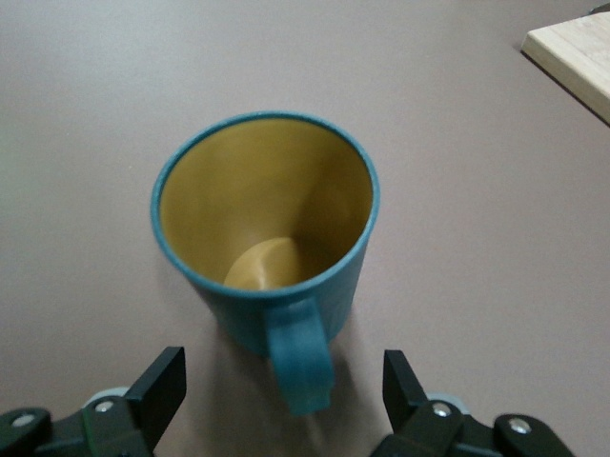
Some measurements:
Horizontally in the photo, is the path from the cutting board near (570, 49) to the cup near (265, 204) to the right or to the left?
Left
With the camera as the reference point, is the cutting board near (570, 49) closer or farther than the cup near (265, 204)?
Farther
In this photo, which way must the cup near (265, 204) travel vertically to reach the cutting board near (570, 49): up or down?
Up
